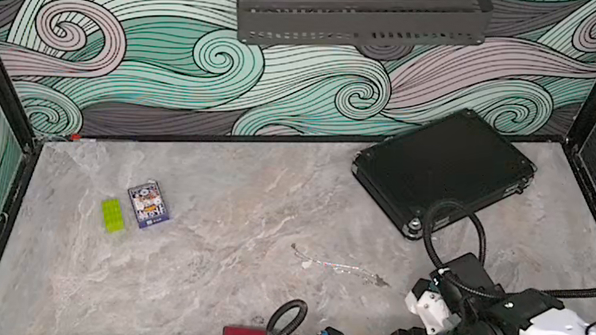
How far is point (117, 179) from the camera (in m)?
1.172
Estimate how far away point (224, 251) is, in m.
1.058
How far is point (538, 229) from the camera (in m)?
1.091
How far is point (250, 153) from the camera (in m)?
1.220
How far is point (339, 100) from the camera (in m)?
1.217
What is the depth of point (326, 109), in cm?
123.0
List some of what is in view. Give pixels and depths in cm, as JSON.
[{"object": "black flat case", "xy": [440, 165], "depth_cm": 112.2}, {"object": "green small block", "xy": [114, 217], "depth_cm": 108.7}, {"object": "small card pack", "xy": [149, 204], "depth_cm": 110.4}]
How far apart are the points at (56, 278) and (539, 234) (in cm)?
89.2
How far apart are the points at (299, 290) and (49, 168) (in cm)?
58.0
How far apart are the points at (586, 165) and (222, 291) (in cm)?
84.0
